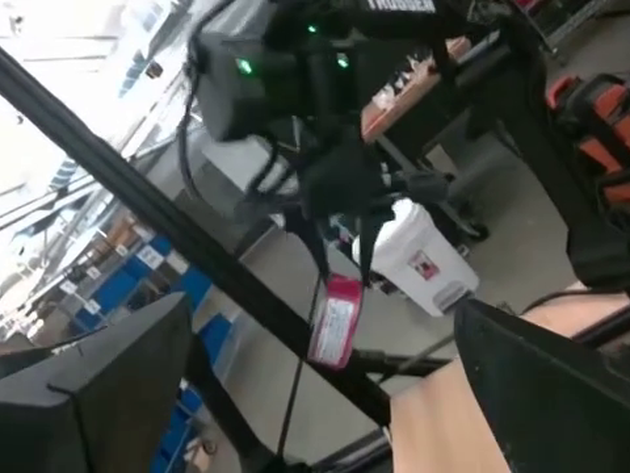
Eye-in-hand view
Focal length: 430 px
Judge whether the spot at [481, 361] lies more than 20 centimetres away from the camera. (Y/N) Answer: N.
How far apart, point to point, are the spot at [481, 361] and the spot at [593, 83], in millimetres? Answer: Approximately 2143 millimetres.
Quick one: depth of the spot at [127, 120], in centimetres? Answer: Approximately 416.6 centimetres.
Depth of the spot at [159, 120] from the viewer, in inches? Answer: Approximately 171.5 inches.
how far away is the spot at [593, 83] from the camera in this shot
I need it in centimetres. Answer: Approximately 181.3 centimetres.
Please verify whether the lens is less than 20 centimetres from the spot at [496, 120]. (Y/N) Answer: N.
